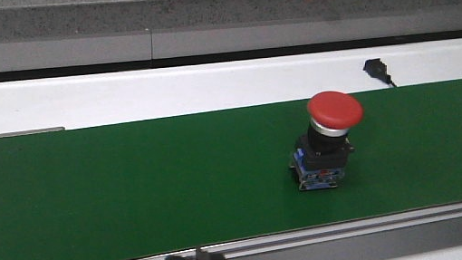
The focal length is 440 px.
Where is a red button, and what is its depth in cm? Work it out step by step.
Position in the image: (337, 110)
Edges: (308, 110), (362, 110)
Span in pixels = 362 - 308 = 54 px
Actual span: about 3.7 cm
Distance = focal length * actual span / span in pixels = 440 * 3.7 / 54 = 30.1 cm
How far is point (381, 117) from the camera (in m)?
0.426
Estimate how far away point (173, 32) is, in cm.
56.4
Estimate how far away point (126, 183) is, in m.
0.365
